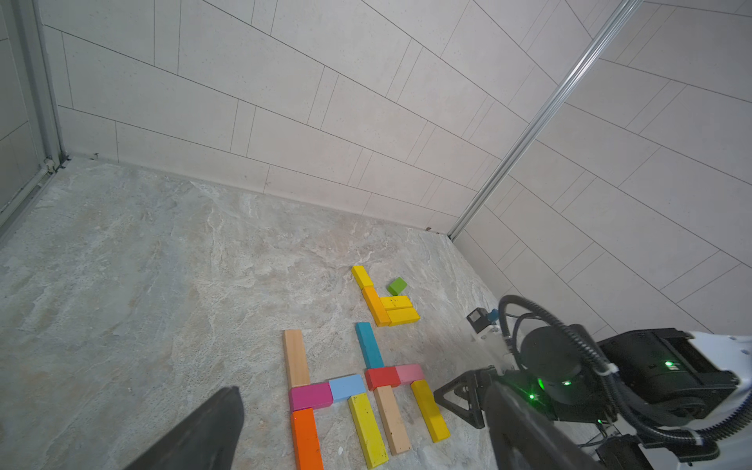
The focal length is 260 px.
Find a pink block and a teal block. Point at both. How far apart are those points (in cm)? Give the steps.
Pink block: at (309, 395), depth: about 37.0 cm
Teal block: at (372, 355), depth: about 47.8 cm
Difference across the image: about 9.1 cm
Depth difference = 47.8 - 37.0 = 10.8 cm
Total distance = sqrt(difference across the image^2 + depth difference^2) = sqrt(9.1^2 + 10.8^2) = 14.1 cm
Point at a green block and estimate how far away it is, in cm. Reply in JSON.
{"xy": [398, 286], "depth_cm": 65.4}
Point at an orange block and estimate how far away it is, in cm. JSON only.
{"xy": [301, 426], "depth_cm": 33.7}
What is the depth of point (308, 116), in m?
0.634
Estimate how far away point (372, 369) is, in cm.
45.4
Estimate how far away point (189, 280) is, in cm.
41.8
